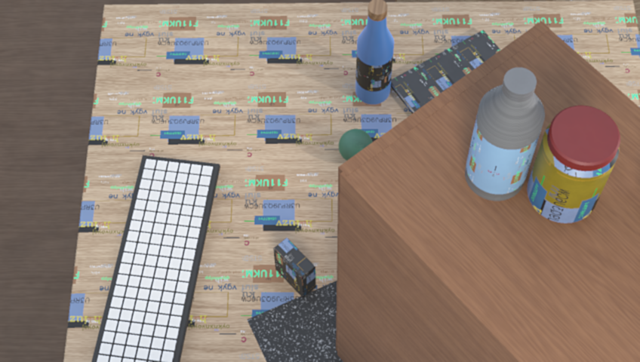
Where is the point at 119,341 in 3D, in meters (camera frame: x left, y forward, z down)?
(0.302, 1.659, 0.242)

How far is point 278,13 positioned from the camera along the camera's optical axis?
1.975 m

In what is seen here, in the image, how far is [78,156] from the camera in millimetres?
2908

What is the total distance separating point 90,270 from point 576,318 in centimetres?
89.3

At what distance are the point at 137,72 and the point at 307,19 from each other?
316 millimetres

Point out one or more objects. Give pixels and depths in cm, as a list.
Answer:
- ball (353, 142): 177.9 cm
- bottle (374, 56): 175.8 cm

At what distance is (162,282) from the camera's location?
1.705 metres

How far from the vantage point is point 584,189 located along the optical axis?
3.512 feet

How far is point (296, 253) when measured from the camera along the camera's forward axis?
1.657m

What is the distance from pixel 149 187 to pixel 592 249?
2.840 feet

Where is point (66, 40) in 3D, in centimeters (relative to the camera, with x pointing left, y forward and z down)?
(71.4, 309.1, -39.6)

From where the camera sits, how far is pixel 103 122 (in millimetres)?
1867

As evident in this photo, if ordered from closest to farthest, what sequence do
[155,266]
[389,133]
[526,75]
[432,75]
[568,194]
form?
[526,75]
[568,194]
[389,133]
[155,266]
[432,75]

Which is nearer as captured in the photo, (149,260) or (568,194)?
(568,194)

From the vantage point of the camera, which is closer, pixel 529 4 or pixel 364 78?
pixel 364 78

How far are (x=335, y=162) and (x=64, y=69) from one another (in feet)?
4.756

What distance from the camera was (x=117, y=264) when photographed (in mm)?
1724

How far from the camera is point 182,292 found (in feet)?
5.571
